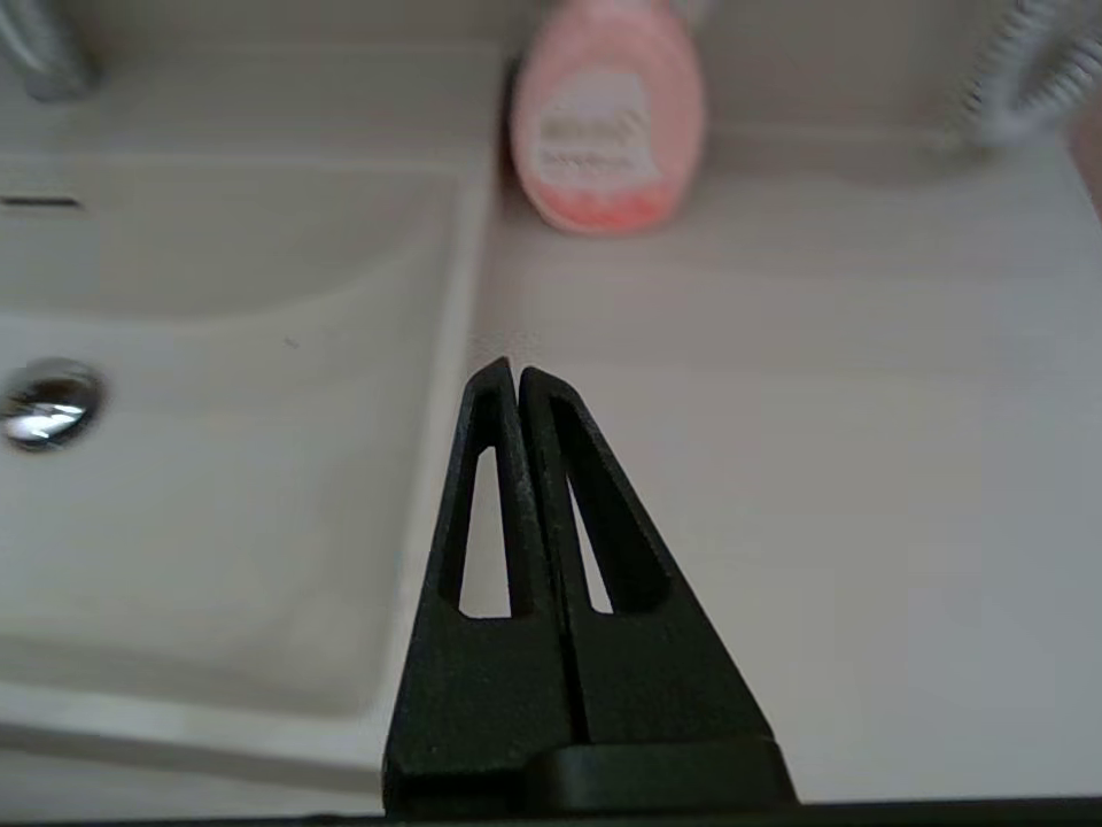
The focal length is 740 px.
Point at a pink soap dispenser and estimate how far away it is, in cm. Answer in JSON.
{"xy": [607, 122], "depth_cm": 38.9}
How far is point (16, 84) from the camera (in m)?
0.506
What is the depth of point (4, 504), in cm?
46.4
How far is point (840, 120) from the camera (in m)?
0.483
